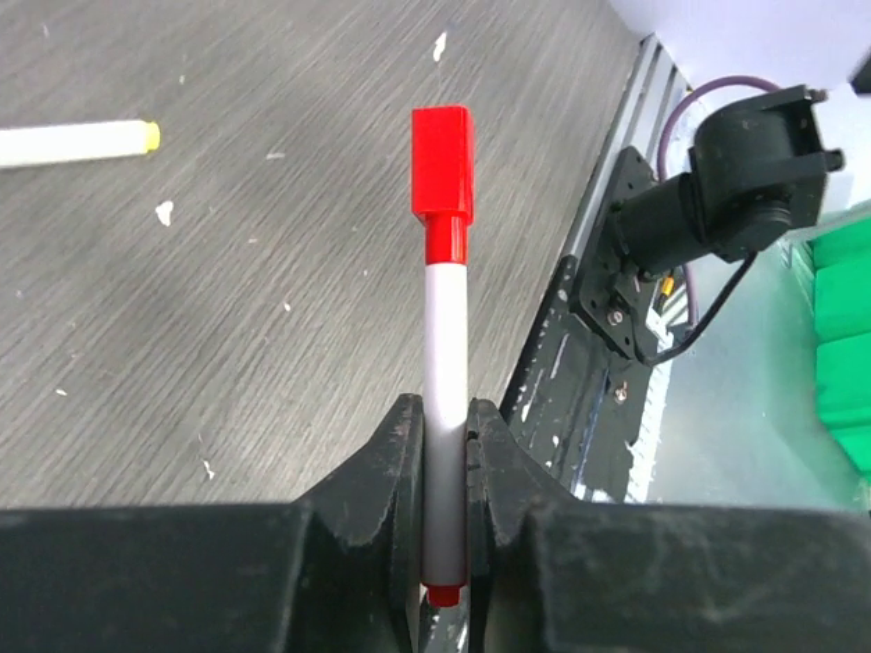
real length of the red cap at 441,179	3.3 centimeters
true width of the red cap at 441,179	1.3 centimeters
depth reading for the red cap at 441,179	12.7 centimeters
direct distance the red cap at 441,179–the yellow cap at 150,125	17.4 centimeters
